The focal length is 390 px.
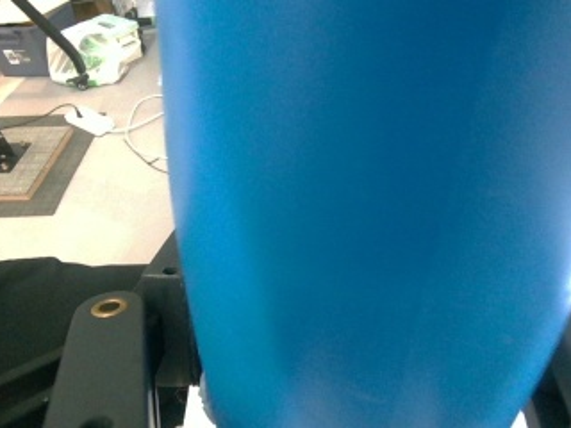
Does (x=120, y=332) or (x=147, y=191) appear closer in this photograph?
(x=120, y=332)

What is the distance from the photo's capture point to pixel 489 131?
1.47 inches

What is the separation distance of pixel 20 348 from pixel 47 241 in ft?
3.57

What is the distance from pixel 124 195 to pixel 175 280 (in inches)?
56.30

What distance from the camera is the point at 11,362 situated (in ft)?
1.00

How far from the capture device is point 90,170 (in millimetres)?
1515

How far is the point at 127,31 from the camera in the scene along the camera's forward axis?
2147 mm

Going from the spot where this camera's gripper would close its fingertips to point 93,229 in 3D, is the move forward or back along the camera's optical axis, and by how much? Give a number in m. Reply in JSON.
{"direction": "forward", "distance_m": 1.163}

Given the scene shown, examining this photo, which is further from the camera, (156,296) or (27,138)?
(27,138)

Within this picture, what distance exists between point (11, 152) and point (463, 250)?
75.42 inches

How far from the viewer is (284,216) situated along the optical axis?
4.4 cm

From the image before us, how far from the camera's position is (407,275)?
4.5cm

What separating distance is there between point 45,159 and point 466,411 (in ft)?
5.94

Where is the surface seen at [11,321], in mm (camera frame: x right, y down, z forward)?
(-231, 91, 324)

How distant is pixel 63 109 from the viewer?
1866mm

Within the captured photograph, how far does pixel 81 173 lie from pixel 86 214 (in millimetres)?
265

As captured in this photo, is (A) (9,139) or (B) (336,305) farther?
(A) (9,139)

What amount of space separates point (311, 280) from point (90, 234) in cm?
136.9

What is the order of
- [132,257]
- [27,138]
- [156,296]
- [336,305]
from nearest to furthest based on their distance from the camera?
[336,305], [156,296], [132,257], [27,138]

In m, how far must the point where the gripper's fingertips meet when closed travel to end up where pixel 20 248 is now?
1.42

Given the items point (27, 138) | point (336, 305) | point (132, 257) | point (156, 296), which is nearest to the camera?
point (336, 305)

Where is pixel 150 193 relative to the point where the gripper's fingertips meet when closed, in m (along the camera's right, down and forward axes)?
(-0.491, -0.080, 1.277)

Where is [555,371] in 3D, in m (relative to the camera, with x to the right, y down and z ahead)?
(0.044, 0.026, 0.063)

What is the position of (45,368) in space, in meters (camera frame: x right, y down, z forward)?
(-0.042, 0.027, 0.068)

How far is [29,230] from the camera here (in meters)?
1.30

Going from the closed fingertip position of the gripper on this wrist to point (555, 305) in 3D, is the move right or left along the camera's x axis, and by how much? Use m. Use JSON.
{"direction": "right", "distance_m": 0.029}

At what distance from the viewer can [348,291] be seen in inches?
1.86
